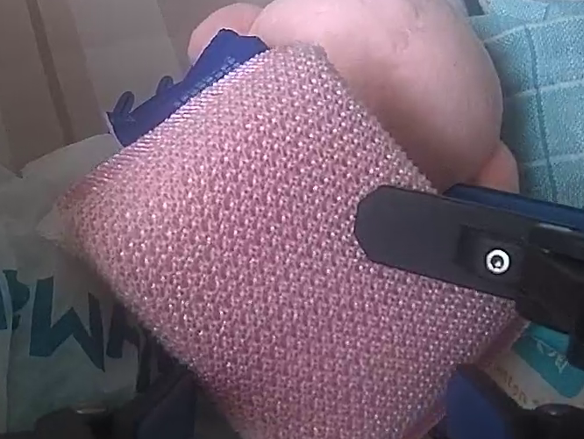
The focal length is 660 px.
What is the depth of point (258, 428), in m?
0.150
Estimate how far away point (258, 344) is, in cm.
15.0
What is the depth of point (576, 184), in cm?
24.7
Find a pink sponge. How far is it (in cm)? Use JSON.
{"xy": [220, 226], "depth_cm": 14.9}
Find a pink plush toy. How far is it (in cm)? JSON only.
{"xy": [391, 36], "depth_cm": 20.7}
